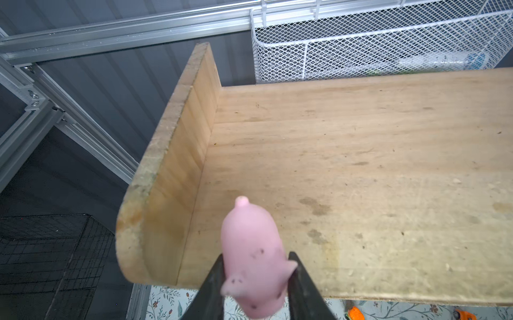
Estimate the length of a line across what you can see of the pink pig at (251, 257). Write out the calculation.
True size ≈ 3.1 cm
Edges: (223, 257), (286, 257)
Size in the image = 286 - 223 = 63 px
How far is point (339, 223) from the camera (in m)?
0.127
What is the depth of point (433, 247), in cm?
11.4
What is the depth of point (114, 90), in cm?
38.7
